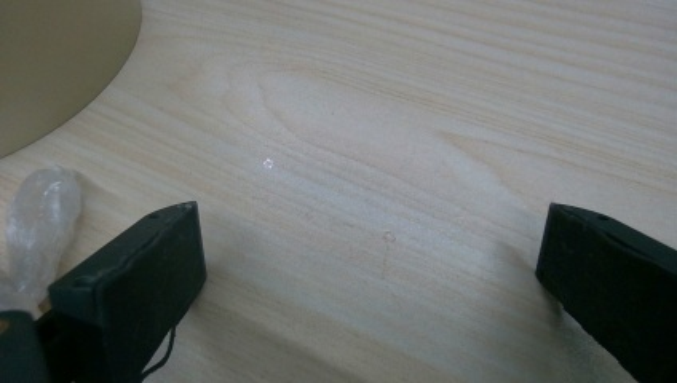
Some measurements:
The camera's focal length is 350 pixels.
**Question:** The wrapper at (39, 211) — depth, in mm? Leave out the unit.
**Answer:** 105

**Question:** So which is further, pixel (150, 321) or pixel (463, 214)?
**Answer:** pixel (463, 214)

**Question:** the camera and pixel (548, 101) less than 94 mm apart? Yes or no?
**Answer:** No.

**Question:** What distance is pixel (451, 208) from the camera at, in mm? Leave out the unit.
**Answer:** 106

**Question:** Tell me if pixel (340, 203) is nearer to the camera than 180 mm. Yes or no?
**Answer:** Yes.

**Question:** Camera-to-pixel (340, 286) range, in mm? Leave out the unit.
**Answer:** 95

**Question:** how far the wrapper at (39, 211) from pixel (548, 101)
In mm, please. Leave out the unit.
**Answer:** 173

